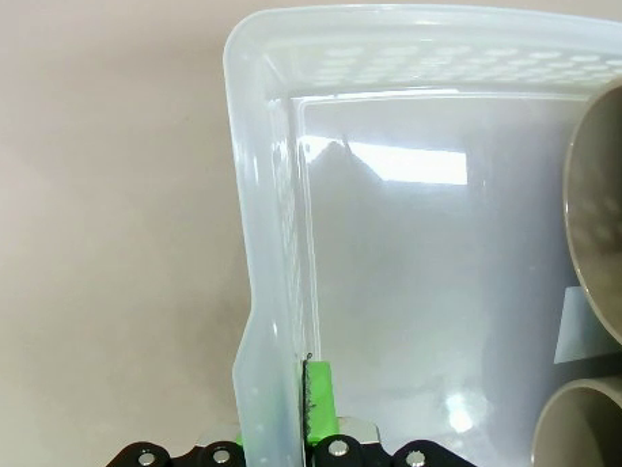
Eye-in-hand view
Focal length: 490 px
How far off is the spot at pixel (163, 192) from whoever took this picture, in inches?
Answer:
7.4 inches.
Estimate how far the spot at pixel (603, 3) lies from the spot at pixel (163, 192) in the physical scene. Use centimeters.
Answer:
19.8 centimeters.
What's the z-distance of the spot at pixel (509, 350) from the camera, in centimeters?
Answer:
19.6 centimeters.
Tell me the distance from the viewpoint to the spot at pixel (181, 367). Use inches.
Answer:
8.2 inches.
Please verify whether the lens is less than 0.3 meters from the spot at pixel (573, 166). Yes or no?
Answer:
Yes.
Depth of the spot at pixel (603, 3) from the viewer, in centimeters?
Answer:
16.4 centimeters.
